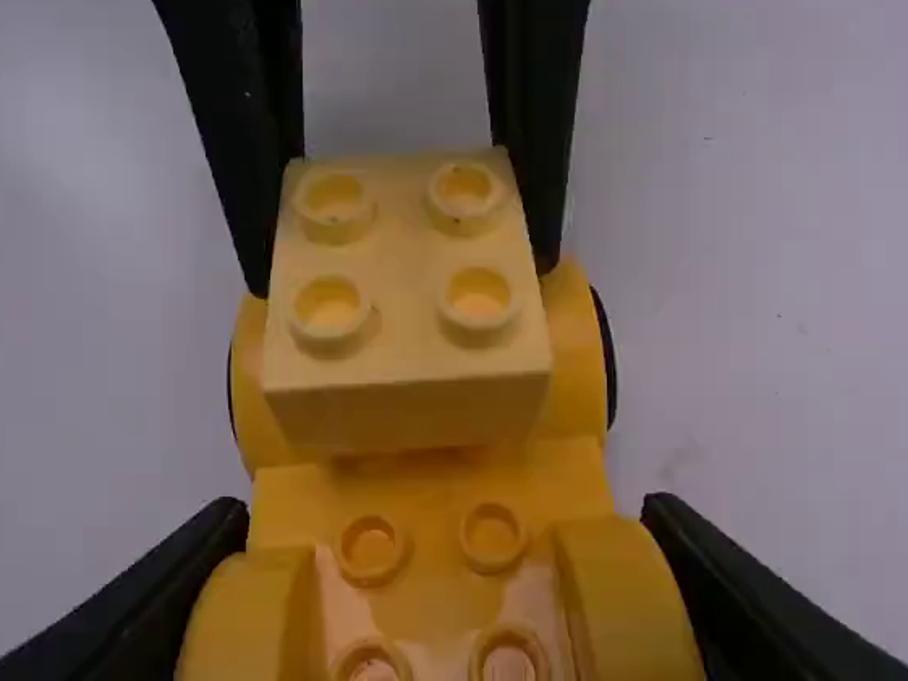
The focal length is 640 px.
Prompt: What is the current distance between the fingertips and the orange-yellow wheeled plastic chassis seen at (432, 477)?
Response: 1.1 centimeters.

